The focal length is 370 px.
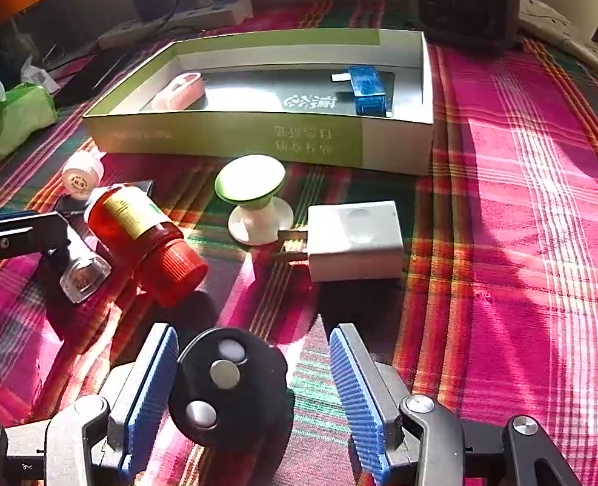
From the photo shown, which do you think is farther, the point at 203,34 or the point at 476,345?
the point at 203,34

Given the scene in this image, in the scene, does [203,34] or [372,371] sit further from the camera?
[203,34]

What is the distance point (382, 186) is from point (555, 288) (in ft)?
0.349

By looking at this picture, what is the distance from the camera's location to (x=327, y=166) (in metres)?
0.214

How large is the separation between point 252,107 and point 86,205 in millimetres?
140

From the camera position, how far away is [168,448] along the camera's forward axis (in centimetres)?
12.0

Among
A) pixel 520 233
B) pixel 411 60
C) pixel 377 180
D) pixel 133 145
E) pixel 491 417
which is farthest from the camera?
pixel 411 60

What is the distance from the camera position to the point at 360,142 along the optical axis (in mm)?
194

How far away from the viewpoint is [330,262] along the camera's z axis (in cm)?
15.1

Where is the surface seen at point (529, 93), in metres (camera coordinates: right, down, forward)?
(0.203, -0.125, 0.258)

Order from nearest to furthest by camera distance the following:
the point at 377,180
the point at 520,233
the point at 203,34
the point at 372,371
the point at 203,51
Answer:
the point at 372,371, the point at 520,233, the point at 377,180, the point at 203,51, the point at 203,34

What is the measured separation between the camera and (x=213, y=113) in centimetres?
20.3

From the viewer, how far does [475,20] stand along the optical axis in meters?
0.290

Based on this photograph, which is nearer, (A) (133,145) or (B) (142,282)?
(B) (142,282)

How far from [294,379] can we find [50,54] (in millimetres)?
734

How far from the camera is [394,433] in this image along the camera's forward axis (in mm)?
74

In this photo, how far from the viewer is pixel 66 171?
0.210 metres

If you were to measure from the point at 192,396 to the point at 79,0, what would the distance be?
781 millimetres

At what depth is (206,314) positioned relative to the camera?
0.521 ft

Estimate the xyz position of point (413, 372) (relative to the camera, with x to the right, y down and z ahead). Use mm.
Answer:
(45, 49, 132)

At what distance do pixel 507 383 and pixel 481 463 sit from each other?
2.65 inches

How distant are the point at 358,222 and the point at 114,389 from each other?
11.4 centimetres

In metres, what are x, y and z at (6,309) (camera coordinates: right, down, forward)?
(-0.172, 0.041, 0.169)
